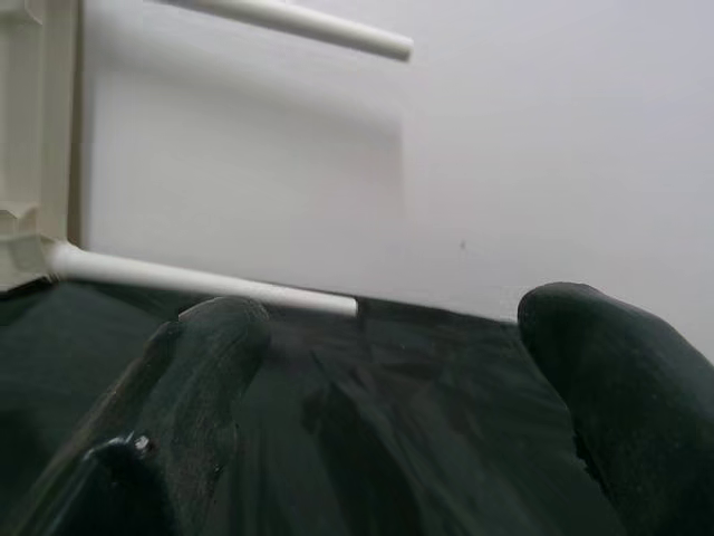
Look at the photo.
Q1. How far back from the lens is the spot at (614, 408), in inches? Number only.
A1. 2.8

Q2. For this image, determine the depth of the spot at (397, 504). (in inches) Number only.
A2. 11.2

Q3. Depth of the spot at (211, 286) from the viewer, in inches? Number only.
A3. 21.4

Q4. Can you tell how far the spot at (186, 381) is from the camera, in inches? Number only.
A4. 2.5

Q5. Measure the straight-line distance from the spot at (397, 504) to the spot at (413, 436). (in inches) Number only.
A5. 3.3

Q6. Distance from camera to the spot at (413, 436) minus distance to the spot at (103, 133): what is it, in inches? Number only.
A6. -5.7

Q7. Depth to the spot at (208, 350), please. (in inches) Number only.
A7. 2.8

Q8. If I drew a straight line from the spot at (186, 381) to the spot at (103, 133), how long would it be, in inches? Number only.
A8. 21.4

